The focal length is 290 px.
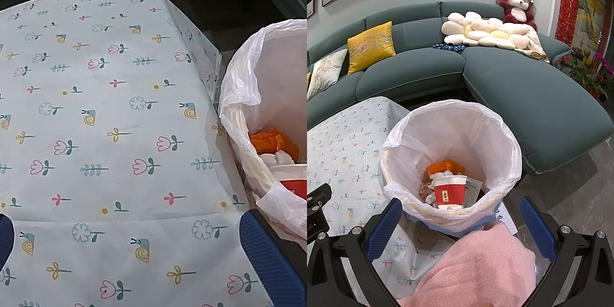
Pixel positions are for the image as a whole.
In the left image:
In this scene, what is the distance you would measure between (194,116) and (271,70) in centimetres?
14.7

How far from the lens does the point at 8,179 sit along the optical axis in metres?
0.25

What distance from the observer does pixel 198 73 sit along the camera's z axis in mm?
303

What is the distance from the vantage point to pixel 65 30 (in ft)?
1.14

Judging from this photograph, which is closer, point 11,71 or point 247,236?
point 247,236

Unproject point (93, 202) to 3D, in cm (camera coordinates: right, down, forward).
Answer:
(-5.1, 4.2, 24.1)

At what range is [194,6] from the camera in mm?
1022

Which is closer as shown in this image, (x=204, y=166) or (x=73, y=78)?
(x=204, y=166)

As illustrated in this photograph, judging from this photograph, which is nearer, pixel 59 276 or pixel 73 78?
pixel 59 276

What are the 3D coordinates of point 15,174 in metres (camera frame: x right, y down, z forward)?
(-0.133, 0.022, 0.257)

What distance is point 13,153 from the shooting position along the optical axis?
26.7cm

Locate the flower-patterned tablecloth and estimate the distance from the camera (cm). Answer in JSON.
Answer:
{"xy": [40, 126], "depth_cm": 28.0}

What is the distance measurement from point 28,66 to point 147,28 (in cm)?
15.8

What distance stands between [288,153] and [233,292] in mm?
288

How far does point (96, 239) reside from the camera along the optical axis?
0.23 meters

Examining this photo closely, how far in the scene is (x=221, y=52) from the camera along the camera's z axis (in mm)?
907

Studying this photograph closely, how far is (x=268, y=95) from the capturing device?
38.2 cm

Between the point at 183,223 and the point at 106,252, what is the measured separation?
0.216 ft
